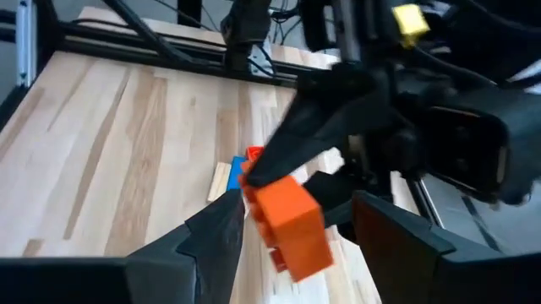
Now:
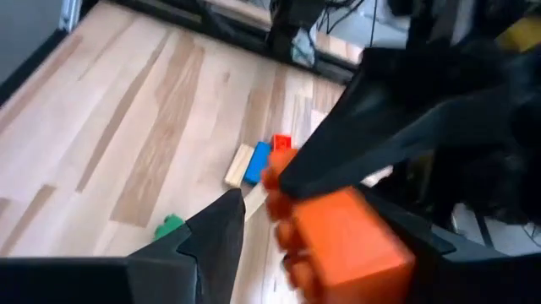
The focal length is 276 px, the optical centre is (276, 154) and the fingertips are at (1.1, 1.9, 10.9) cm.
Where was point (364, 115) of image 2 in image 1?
[303, 122]
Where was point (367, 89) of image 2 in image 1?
[301, 106]
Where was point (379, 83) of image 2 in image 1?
[310, 99]
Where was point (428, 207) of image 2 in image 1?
[372, 180]
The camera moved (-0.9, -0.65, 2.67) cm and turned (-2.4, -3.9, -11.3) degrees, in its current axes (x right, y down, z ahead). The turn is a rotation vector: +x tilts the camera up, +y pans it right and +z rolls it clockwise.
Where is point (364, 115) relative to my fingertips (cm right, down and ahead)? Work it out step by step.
In image 1: (303, 122)
Lens distortion: small
Without the rotation = (303, 122) rotated by (2.4, 3.9, 11.3) degrees = (329, 118)
Shift in x = 329 − 364 = -35 px
Pixels from centre = 329 − 276 = 53 px
Depth = (focal length × move right − pixels from centre × move ahead) ÷ shift = (276 × (-0.9) − 53 × 2.67) ÷ (-35) = (-248.4 − 141.51) ÷ (-35) = -389.91 ÷ (-35) = 11.1 cm
Right of the camera = (x − centre x) × depth ÷ focal length = (364 − 276) × 11.1 ÷ 276 = 3.5 cm
Down from the camera = (y − centre y) × depth ÷ focal length = (115 − 154) × 11.1 ÷ 276 = -1.6 cm
From the fingertips = (right, down, depth) − fingertips = (3.5, -1.6, 11.1) − (1.1, 1.9, 10.9) = (2.4, -3.5, 0.2) cm
Would the fingertips close on that exact spot? no
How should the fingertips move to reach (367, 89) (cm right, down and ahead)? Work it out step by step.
In image 1: (301, 106)
Lens distortion: small
Without the rotation = (301, 106) rotated by (2.4, 3.9, 11.3) degrees = (331, 101)
Shift in x = 331 − 367 = -36 px
Pixels from centre = 331 − 276 = 55 px
Depth = (focal length × move right − pixels from centre × move ahead) ÷ shift = (276 × (-0.9) − 55 × 2.67) ÷ (-36) = (-248.4 − 146.85) ÷ (-36) = -395.25 ÷ (-36) = 11.0 cm
Right of the camera = (x − centre x) × depth ÷ focal length = (367 − 276) × 11.0 ÷ 276 = 3.6 cm
Down from the camera = (y − centre y) × depth ÷ focal length = (89 − 154) × 11.0 ÷ 276 = -2.6 cm
From the fingertips = (right, down, depth) − fingertips = (3.6, -2.6, 11.0) − (1.1, 1.9, 10.9) = (2.5, -4.5, 0.1) cm
Would the fingertips close on that exact spot? no
